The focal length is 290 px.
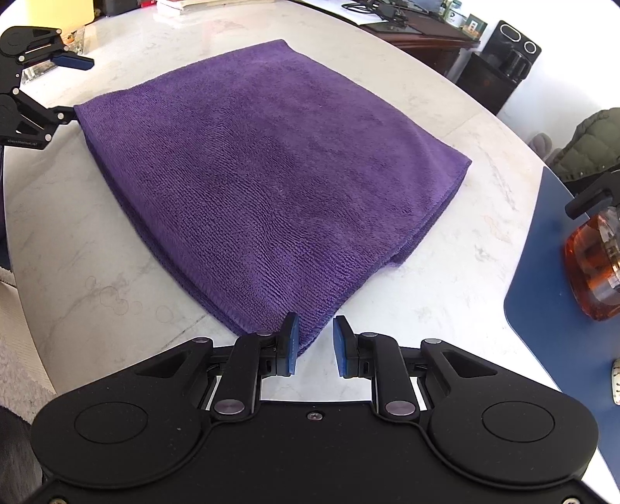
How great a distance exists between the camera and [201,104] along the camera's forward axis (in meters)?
0.260

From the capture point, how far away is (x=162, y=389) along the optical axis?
0.191 feet

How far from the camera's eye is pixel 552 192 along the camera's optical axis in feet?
1.213

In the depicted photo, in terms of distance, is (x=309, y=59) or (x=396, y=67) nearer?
(x=309, y=59)

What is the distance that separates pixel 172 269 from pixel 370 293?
14.0 cm

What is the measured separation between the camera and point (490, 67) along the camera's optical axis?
1.128m

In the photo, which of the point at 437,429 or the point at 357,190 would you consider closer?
the point at 437,429

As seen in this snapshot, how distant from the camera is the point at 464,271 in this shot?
23.7 cm

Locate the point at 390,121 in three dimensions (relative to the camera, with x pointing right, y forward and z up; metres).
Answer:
(0.091, 0.311, 0.162)

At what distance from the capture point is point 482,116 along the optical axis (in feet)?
1.377

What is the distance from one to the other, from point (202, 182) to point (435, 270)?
203mm

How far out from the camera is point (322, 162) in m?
0.249

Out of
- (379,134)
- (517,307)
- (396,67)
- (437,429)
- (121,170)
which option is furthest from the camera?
(396,67)

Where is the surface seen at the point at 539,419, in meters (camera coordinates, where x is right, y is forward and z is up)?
(0.050, 0.042, -0.036)

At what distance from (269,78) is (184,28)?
29.4 centimetres

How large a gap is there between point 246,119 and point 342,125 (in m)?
0.100

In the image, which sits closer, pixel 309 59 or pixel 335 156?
pixel 335 156

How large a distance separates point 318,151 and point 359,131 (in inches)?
2.55

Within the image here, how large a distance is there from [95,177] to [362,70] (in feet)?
1.302

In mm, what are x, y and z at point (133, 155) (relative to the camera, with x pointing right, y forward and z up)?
(-160, 209, 90)

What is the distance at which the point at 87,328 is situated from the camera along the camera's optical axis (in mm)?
149

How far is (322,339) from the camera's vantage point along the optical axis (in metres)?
0.183

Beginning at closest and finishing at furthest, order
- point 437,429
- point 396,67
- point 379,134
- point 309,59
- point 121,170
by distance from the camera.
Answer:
1. point 437,429
2. point 121,170
3. point 379,134
4. point 309,59
5. point 396,67
